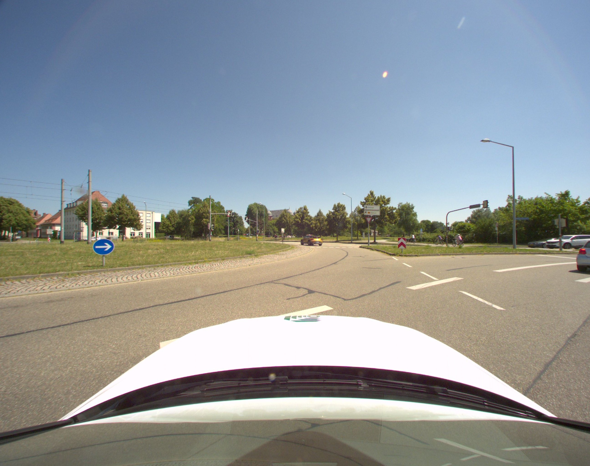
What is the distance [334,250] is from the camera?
20.4 m

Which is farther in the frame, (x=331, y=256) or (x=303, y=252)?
(x=303, y=252)

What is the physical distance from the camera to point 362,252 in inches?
691

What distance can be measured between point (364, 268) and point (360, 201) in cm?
3734

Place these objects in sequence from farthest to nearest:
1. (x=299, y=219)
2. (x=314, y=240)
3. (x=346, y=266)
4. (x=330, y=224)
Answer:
(x=299, y=219), (x=330, y=224), (x=314, y=240), (x=346, y=266)

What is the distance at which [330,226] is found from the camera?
168 ft

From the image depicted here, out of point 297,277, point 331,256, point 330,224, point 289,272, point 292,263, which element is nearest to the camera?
point 297,277

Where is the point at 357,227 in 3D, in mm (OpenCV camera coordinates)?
(14483, -1002, 55322)

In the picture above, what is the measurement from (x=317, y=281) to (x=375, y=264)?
5198 mm

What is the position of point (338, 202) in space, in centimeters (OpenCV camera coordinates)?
(916, -665, 5100)

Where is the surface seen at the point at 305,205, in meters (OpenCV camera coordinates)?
(1.65, -7.00, 58.92)

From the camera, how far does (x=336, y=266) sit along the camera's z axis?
32.8 ft

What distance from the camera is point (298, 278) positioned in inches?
290

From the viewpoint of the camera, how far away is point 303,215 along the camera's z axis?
190ft

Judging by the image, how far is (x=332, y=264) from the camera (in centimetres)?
1084

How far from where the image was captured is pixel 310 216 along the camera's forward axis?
5815 cm

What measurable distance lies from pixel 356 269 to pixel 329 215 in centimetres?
4154

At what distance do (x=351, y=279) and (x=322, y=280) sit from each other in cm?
94

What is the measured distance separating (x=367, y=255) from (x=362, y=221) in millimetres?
41547

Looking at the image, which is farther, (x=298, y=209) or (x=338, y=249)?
(x=298, y=209)

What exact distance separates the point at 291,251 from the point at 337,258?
462cm

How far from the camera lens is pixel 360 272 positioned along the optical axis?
330 inches
